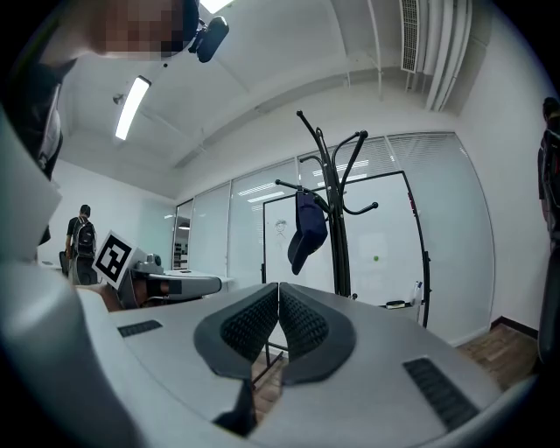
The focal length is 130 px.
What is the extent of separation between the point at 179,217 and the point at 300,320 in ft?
12.385

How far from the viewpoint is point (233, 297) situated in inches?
3.09

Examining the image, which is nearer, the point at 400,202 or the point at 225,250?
the point at 400,202

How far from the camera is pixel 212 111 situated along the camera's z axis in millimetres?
1767

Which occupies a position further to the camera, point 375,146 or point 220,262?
point 220,262

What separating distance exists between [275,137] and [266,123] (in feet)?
1.556

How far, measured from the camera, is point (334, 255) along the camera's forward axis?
0.384 meters

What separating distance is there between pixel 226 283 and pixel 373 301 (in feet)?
5.713

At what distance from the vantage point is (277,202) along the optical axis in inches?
46.08

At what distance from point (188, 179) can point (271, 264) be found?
3.175 metres

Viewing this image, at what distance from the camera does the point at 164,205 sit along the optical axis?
2723mm

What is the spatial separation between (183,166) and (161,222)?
1652mm

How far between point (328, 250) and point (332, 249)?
0.559 metres

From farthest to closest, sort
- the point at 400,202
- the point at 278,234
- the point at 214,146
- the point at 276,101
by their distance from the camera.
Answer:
the point at 214,146 → the point at 276,101 → the point at 278,234 → the point at 400,202

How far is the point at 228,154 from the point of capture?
224.6 cm

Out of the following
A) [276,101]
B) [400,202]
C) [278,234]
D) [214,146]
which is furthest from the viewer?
[214,146]

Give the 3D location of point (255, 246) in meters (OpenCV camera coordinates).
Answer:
(-0.310, 0.305, 1.603)

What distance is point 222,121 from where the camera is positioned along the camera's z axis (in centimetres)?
200.0

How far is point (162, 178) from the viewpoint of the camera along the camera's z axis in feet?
8.918

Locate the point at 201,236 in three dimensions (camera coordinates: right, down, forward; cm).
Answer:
(-142.1, 26.9, 215.6)

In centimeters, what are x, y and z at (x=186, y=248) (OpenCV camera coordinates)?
(-211.9, 59.4, 258.2)

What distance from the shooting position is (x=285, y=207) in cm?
111.9

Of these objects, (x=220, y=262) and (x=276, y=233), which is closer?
(x=276, y=233)
